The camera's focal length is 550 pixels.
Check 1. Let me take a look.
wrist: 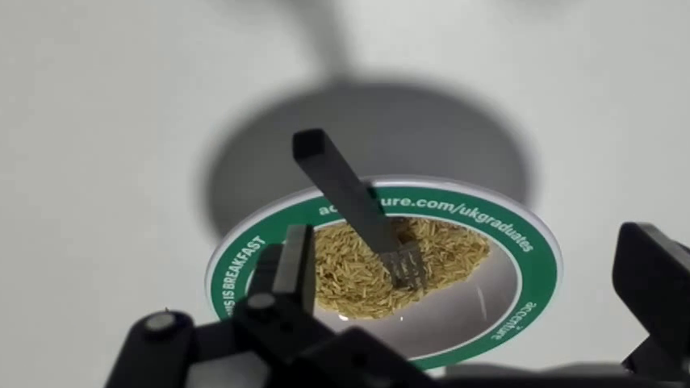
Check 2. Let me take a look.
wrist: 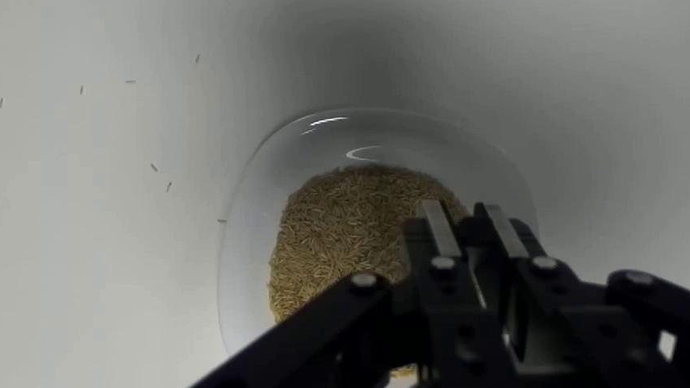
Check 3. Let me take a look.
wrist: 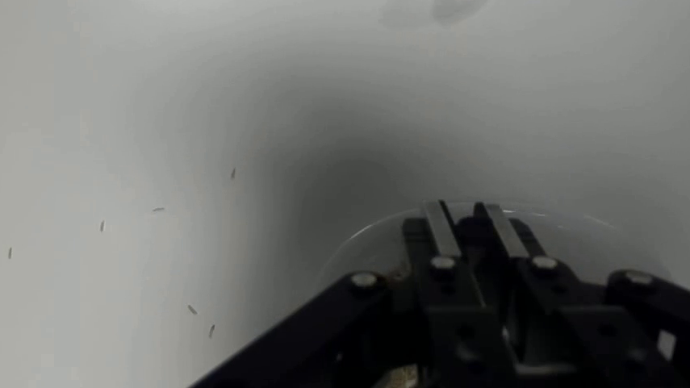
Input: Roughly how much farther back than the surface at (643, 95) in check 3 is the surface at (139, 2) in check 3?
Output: 0.072 metres
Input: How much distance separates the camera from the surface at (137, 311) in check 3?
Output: 0.355 metres
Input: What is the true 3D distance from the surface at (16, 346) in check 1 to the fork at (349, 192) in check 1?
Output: 0.332 metres
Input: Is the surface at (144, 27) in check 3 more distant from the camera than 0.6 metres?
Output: Nope
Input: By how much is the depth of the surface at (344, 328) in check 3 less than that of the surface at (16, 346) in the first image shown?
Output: 0.280 metres
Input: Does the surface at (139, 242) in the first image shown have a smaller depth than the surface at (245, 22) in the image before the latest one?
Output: Yep
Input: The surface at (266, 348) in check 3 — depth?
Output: 0.102 metres
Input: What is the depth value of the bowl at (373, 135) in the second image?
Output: 0.419 metres
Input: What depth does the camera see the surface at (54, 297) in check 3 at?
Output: 0.364 metres
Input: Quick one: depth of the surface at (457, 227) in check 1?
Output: 0.268 metres
